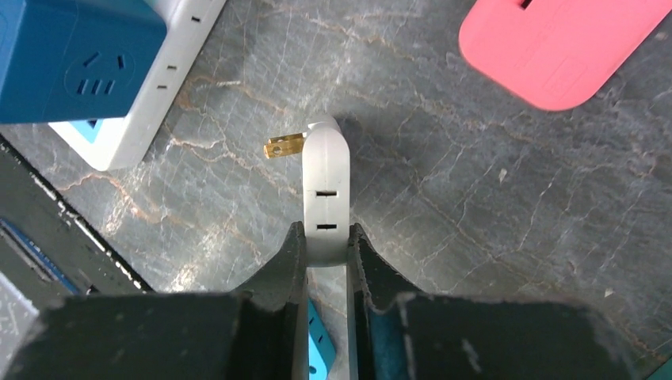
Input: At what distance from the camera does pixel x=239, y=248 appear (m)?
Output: 0.22 m
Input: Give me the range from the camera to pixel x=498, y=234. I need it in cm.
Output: 17 cm
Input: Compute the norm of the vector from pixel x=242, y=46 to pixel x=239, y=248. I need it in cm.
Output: 12 cm
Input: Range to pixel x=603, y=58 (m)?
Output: 0.12 m
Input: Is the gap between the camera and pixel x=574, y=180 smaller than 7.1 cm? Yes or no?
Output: no
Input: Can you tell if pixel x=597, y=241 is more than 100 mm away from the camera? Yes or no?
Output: yes
